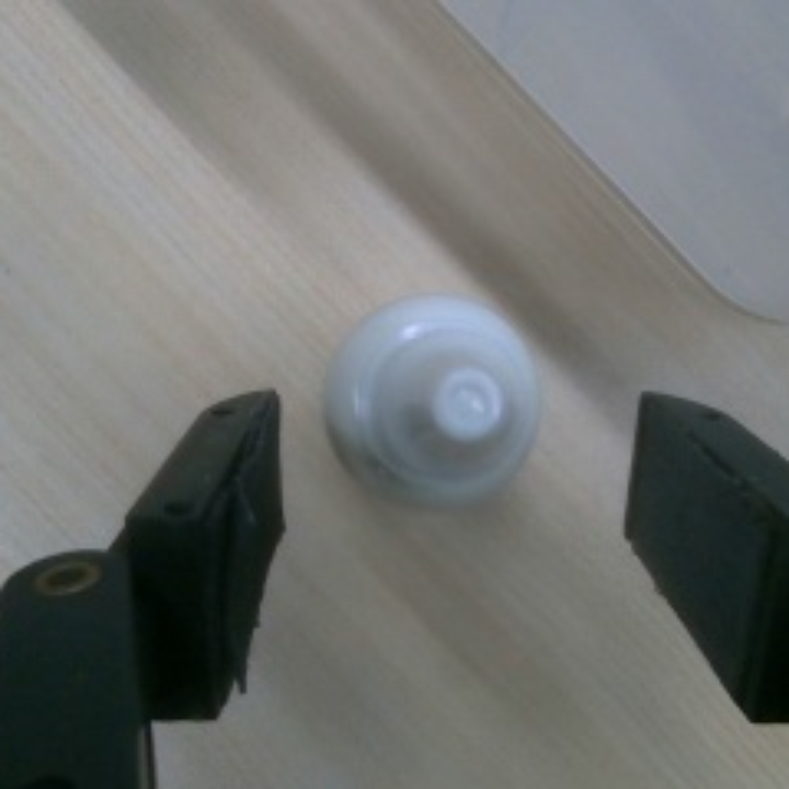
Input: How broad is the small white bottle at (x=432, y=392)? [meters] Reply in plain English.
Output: The small white bottle at (x=432, y=392) is roughly 0.04 m across.
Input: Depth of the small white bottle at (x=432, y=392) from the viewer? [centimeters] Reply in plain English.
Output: The small white bottle at (x=432, y=392) sits 14 cm from the camera.
